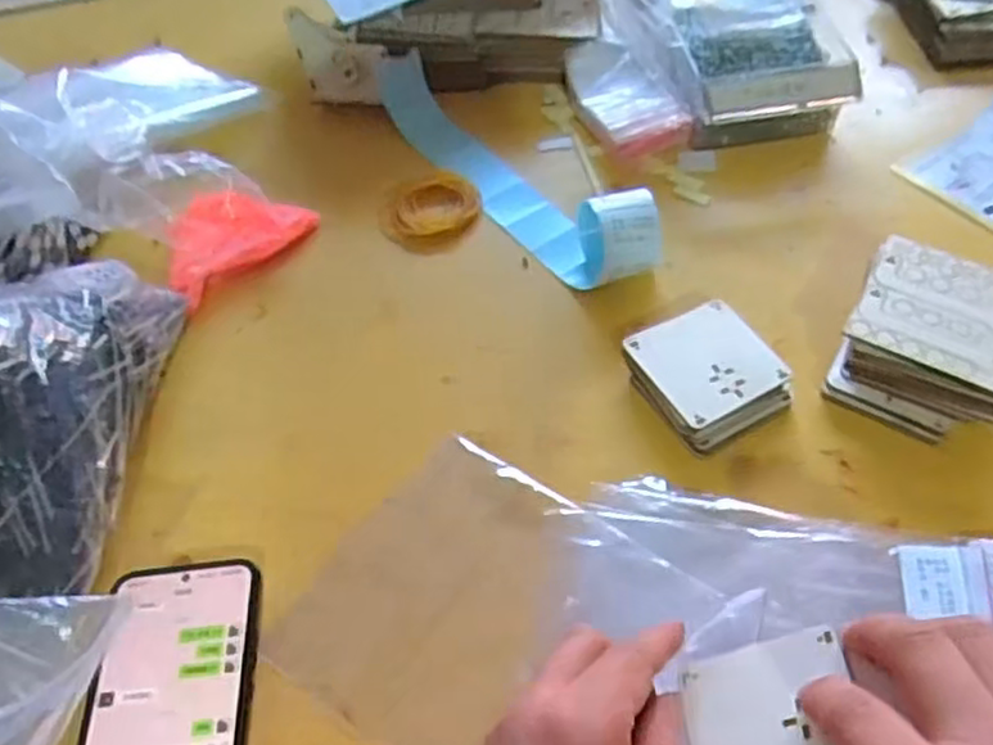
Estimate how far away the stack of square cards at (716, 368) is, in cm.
51.4
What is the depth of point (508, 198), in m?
0.590
